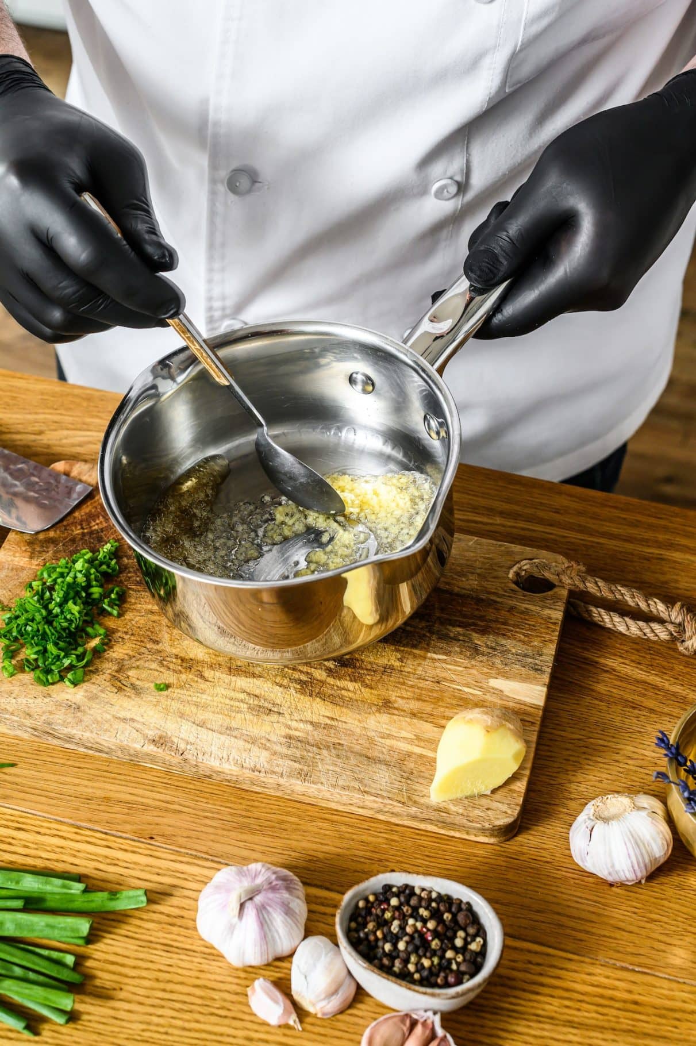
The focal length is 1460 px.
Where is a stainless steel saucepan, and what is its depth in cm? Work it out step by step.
Location: (329, 434)
Endpoints: (159, 604), (504, 287)
Size in the image = √((504 - 159)² + (604 - 287)²) = 469 px
Real size ≈ 22.4 cm
Depth = focal length × real size / size in the image = 1460 × 22.4 / 469 = 69.7 cm
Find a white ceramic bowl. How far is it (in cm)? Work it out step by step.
Location: (397, 987)
Endpoints: (336, 932), (497, 964)
Size in the image = √((497 - 336)² + (964 - 932)²) = 164 px
Real size ≈ 6.5 cm
Depth = focal length × real size / size in the image = 1460 × 6.5 / 164 = 57.9 cm
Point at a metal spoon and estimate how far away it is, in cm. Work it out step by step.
Location: (268, 450)
Endpoints: (83, 192), (327, 512)
Size in the image = √((327 - 83)² + (512 - 192)²) = 402 px
Real size ≈ 19.6 cm
Depth = focal length × real size / size in the image = 1460 × 19.6 / 402 = 71.2 cm
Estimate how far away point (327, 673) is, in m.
0.689
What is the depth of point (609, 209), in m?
0.672
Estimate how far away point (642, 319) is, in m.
0.818
